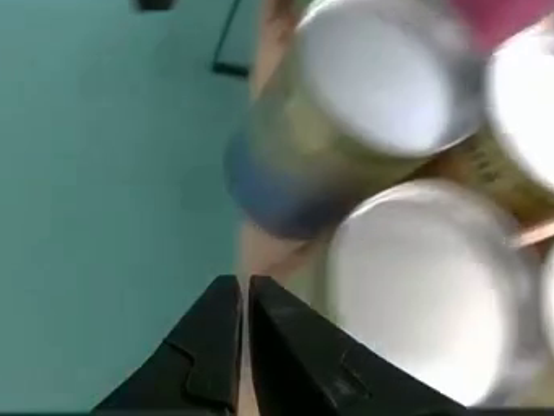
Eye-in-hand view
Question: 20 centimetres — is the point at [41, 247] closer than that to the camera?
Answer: nope

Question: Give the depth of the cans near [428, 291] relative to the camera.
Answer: In camera coordinates, the cans near [428, 291] has a depth of 15.9 centimetres.

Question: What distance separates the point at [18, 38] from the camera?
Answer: In camera coordinates, the point at [18, 38] has a depth of 39.9 centimetres.

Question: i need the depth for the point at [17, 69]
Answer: In this image, the depth of the point at [17, 69] is roughly 39.0 centimetres.

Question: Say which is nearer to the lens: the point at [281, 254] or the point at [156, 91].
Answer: Looking at the point at [281, 254] and the point at [156, 91], what sits nearer the lens is the point at [281, 254].

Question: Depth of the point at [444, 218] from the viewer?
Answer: In this image, the depth of the point at [444, 218] is roughly 16.8 centimetres.

